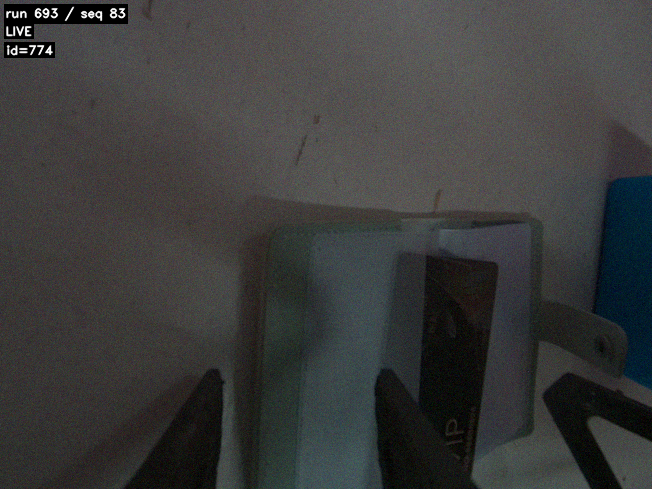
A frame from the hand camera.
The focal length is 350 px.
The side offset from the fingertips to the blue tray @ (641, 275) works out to 21 cm to the right.
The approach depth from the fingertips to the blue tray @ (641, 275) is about 10 cm.
